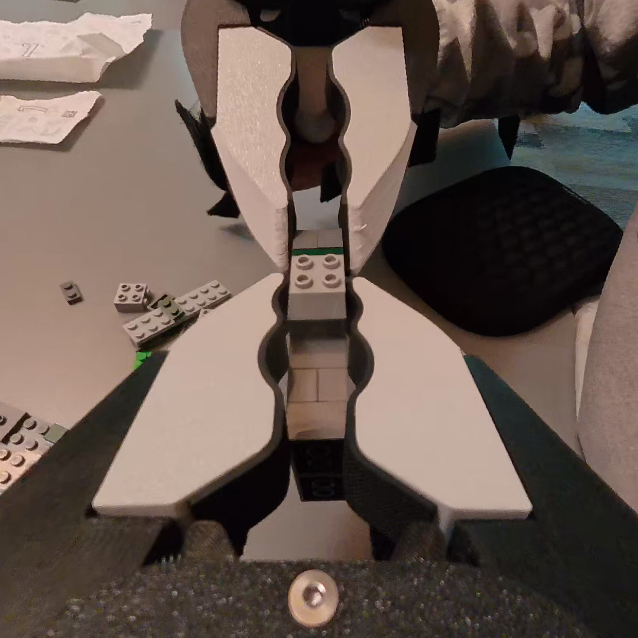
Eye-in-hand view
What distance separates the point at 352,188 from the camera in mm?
Approx. 133 mm
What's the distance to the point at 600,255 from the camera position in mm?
Approx. 289 mm
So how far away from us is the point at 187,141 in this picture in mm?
Approx. 376 mm
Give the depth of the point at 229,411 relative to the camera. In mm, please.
Approx. 79 mm
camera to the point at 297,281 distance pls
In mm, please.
Approx. 118 mm
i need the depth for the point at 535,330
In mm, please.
Approx. 269 mm
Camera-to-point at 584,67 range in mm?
Approx. 301 mm
